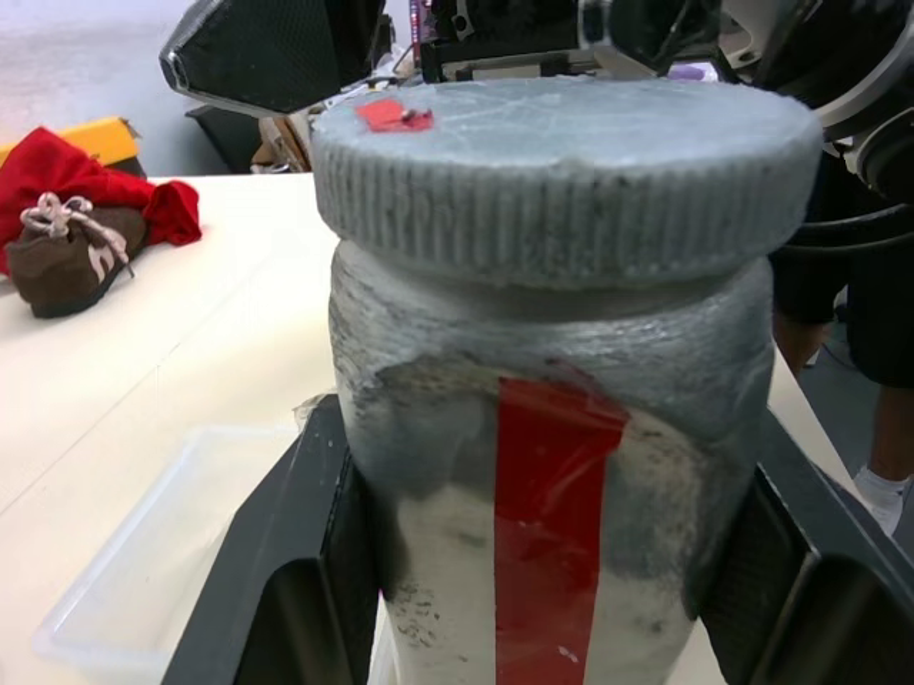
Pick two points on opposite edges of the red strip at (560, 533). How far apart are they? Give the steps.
Real size ≈ 1.1 cm
Endpoints: (494, 531), (600, 535)
Size in the image = sqrt((600 - 494)^2 + (535 - 531)^2) = 106 px
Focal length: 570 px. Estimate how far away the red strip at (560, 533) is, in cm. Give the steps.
Distance from the camera = focal length * real size / size in the image = 570 * 1.1 / 106 = 5.9 cm
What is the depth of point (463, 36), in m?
0.131
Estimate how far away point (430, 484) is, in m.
0.061
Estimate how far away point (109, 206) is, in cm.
55.6
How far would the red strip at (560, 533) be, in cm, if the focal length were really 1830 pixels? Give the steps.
Distance from the camera = focal length * real size / size in the image = 1830 * 1.1 / 106 = 19.0 cm
